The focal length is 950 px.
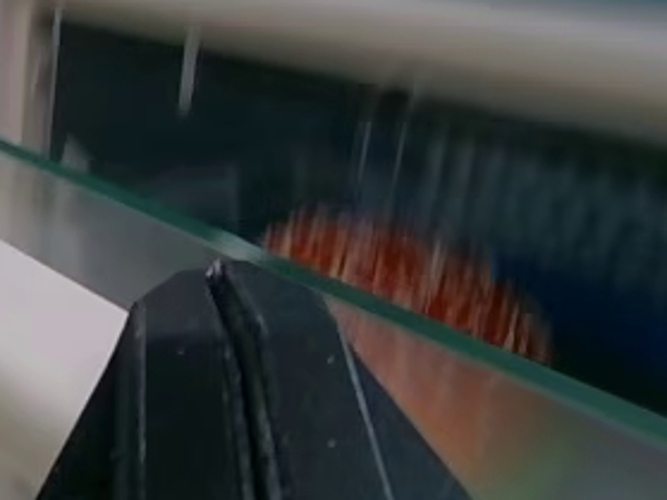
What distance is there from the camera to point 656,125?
196 millimetres

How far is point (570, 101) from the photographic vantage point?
204 mm

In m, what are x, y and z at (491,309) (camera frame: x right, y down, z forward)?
(0.039, 0.015, 0.248)

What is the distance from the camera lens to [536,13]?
0.642 feet

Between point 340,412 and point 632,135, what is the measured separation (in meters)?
0.15

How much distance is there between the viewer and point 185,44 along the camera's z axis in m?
0.28

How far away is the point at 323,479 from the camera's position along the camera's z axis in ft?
0.21

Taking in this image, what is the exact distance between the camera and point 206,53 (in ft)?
0.89

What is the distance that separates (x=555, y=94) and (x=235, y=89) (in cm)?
10.2

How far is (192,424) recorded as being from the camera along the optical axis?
6.7cm

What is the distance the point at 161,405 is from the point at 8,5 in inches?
10.09

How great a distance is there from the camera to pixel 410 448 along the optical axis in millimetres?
70

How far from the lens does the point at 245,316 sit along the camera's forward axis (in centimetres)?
7.9

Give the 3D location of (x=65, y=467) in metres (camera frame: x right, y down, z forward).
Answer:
(-0.019, 0.015, 0.064)

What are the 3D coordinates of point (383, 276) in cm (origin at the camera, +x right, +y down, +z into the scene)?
(1.3, 0.7, 26.6)
